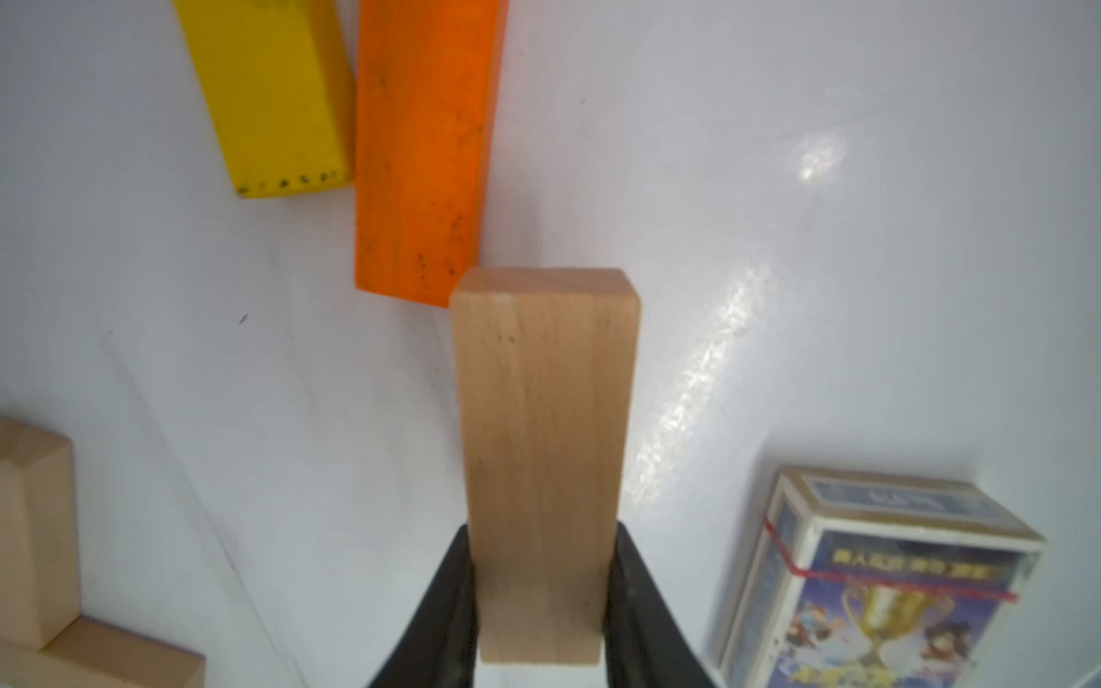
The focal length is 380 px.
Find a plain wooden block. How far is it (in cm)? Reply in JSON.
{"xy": [545, 328], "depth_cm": 5.8}
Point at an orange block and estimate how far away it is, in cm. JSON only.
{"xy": [430, 44], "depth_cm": 8.1}
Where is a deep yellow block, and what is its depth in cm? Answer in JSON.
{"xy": [269, 58], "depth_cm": 8.4}
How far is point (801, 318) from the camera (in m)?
0.105
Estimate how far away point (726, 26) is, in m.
0.086
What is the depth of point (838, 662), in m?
0.120
